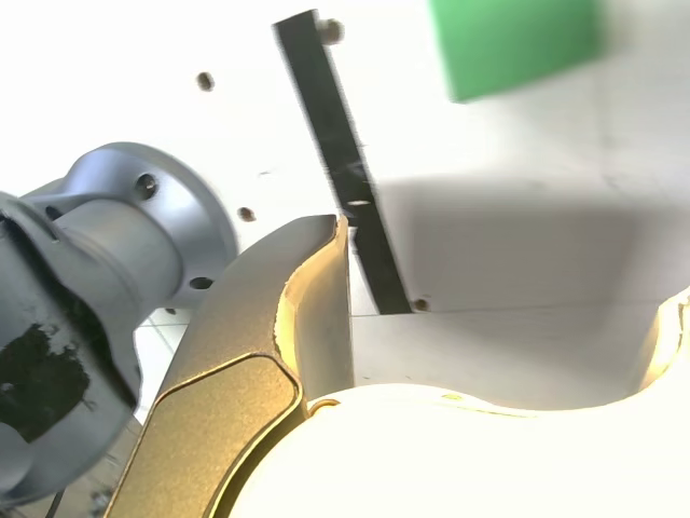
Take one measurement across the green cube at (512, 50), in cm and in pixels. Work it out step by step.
Real span ≈ 4.1 cm
Endpoints: (441, 50), (601, 50)
Span in pixels = 601 − 441 = 160 px
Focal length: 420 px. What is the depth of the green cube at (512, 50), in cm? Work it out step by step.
Distance from the camera = focal length × real span ÷ span in pixels = 420 × 4.1 ÷ 160 = 10.8 cm
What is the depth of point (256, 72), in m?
0.179
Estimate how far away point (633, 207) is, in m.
0.165
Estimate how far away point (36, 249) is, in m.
0.161
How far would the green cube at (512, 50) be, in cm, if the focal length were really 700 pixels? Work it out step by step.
Distance from the camera = focal length × real span ÷ span in pixels = 700 × 4.1 ÷ 160 = 17.9 cm
